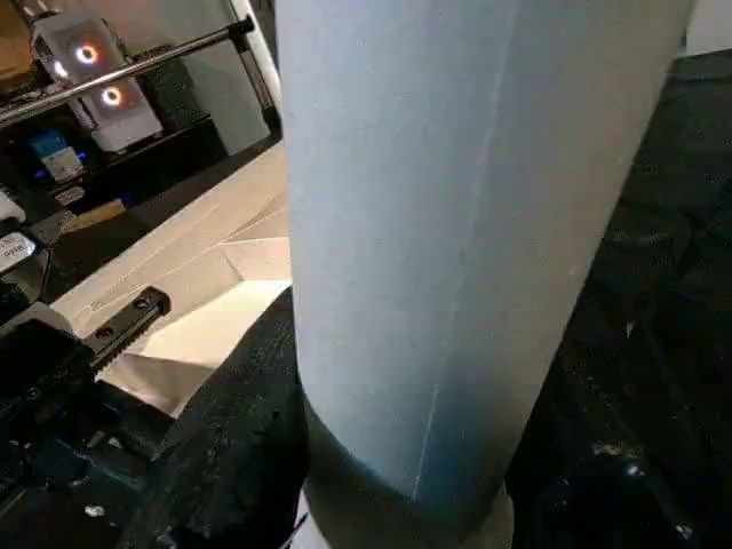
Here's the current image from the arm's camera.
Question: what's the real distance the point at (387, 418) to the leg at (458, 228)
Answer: About 0.030 m.

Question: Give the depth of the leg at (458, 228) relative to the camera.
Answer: About 0.048 m.

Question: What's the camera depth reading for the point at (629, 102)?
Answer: About 0.044 m.

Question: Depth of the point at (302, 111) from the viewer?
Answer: About 0.050 m.

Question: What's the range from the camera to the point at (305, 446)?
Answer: About 0.077 m.

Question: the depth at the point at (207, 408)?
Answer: About 0.068 m.

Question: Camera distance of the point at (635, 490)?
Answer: About 0.060 m.

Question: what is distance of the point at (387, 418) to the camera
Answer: About 0.064 m.

